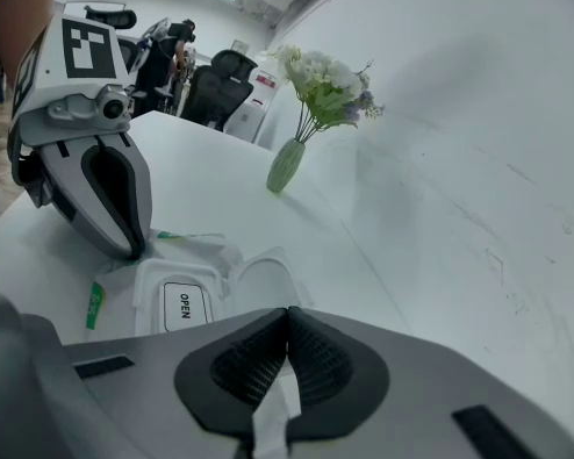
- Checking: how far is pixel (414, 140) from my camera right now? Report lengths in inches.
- It's about 13.1 in away.
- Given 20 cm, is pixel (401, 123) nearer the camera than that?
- no
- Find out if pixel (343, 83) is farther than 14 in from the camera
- no
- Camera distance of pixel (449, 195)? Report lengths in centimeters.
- Its depth is about 26.5 cm.
